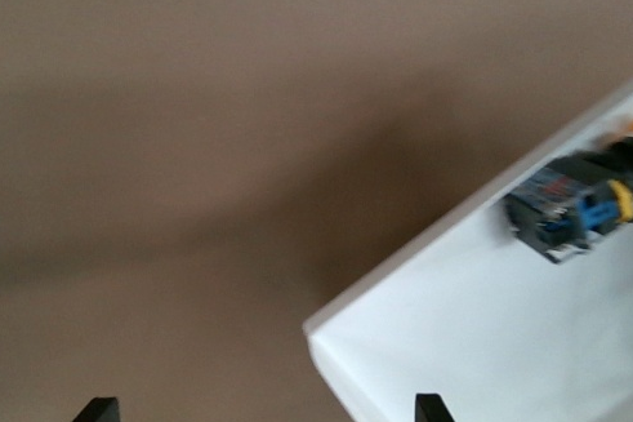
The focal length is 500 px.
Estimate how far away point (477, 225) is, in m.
0.260
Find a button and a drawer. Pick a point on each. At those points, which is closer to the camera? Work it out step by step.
Button: at (601, 185), depth ≈ 25.2 cm
Drawer: at (491, 329), depth ≈ 28.2 cm
Compare the depths: 25.2 < 28.2
Closer: button
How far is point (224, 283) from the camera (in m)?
0.468
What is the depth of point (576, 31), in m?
0.452
